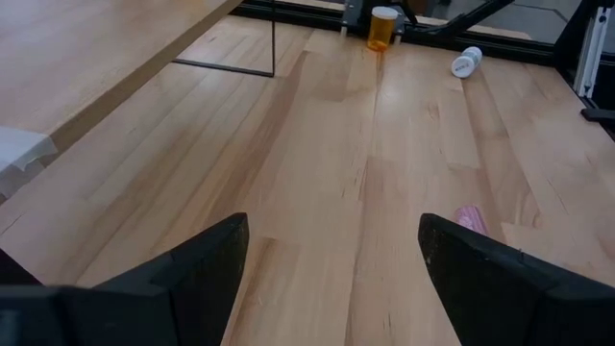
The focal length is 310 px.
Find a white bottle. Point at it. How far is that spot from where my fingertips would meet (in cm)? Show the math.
Where the fingertips would meet: pixel (338, 230), depth ~ 11.0 cm
White bottle: pixel (466, 62), depth ~ 53.1 cm
Forward = object depth - fingertip depth = 53.1 - 11.0 = 42.1 cm
Right of the fingertips ~ 26.0 cm
Down from the fingertips ~ -21.4 cm
Straight-line distance = sqrt(forward**2 + right**2 + down**2) = sqrt(42.1**2 + 26.0**2 + (-21.4)**2) = 53.9 cm
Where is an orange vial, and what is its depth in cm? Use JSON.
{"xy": [382, 13], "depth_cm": 57.1}
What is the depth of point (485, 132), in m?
0.43
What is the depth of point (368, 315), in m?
0.24
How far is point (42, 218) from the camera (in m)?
0.27
